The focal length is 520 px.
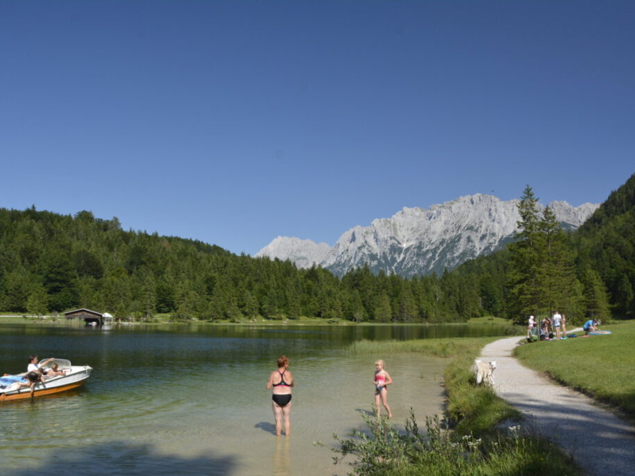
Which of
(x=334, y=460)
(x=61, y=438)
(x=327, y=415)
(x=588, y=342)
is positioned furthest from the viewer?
(x=588, y=342)

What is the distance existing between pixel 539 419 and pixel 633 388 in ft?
16.6

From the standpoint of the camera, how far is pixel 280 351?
58477 millimetres

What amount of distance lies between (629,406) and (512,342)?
38.6m

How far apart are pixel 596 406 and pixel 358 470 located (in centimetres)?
1073

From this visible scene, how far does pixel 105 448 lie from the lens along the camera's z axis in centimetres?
1690

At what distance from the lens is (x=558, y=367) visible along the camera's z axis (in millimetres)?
27235

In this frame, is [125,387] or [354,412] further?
[125,387]

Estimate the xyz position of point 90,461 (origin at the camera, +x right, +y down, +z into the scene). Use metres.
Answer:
(-6.86, 6.75, 15.44)

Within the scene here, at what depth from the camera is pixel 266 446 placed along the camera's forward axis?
57.2 ft

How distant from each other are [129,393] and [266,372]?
12.4m

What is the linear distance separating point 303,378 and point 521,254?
4621cm

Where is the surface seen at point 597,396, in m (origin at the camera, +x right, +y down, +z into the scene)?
(10.22, 5.80, 19.12)

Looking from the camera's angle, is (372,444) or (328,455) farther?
(328,455)

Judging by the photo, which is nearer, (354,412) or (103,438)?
(103,438)

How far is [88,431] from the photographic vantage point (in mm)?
19255

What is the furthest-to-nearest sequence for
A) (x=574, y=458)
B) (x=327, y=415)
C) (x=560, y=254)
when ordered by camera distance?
(x=560, y=254) > (x=327, y=415) > (x=574, y=458)

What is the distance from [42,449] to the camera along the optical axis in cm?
1662

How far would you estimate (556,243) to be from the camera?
7665 centimetres

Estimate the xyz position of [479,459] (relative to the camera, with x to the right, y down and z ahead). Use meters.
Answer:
(3.50, 4.81, 11.25)

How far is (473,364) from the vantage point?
1292 inches

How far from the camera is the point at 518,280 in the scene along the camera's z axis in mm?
71029

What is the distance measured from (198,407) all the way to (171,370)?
51.4 ft
